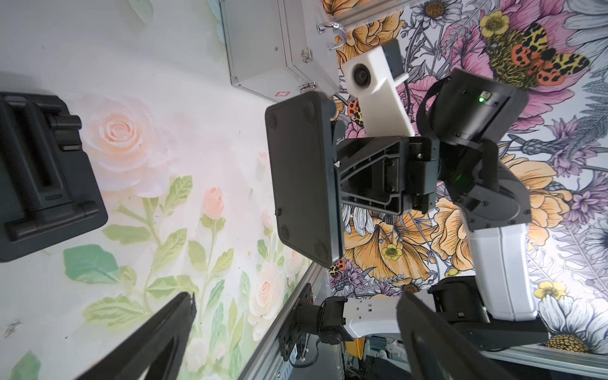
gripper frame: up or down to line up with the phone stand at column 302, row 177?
up
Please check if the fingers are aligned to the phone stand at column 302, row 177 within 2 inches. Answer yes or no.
yes
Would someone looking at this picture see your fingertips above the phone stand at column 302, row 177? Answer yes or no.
no
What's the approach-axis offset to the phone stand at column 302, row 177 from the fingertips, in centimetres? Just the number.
7.9
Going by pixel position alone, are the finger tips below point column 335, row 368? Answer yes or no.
no
